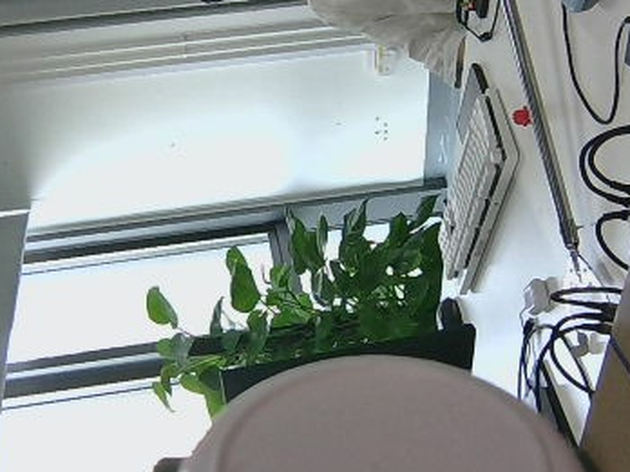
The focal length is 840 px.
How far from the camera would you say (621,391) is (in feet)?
2.618

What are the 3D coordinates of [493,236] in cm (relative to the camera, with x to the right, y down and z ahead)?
(28.6, 0.0, 135.6)

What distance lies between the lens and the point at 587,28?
0.919m

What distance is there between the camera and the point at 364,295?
3.149 m

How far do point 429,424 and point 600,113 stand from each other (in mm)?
859

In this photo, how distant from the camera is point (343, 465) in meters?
0.124

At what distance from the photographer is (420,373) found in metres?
0.141

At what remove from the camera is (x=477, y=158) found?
1275 mm

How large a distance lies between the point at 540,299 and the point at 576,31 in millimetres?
383

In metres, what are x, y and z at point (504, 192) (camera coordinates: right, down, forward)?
(0.281, -0.065, 1.255)

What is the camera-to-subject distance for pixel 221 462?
0.124 meters

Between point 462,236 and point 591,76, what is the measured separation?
0.524 m

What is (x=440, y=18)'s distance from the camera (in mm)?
1654

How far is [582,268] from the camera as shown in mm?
995

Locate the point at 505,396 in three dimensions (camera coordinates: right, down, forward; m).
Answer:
(0.030, 0.026, 0.137)
